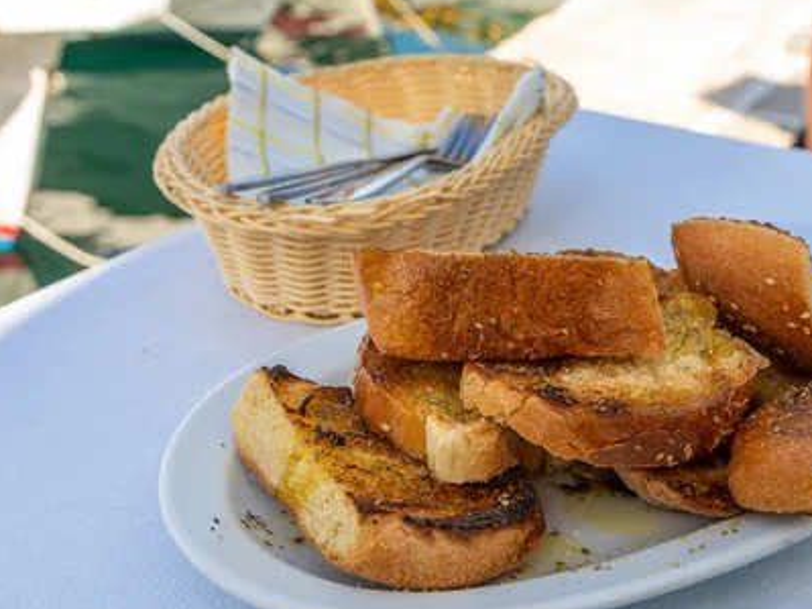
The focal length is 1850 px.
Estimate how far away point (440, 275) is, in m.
0.709
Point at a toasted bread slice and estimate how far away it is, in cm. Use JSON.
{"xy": [509, 304], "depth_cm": 70.9}
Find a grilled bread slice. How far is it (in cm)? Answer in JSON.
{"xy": [379, 493], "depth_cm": 67.3}
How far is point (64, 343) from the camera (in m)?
0.869
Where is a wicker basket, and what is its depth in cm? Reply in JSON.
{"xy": [408, 218], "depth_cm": 83.9}
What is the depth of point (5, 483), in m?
0.756
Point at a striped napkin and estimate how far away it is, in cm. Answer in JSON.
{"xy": [336, 123], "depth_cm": 98.6}
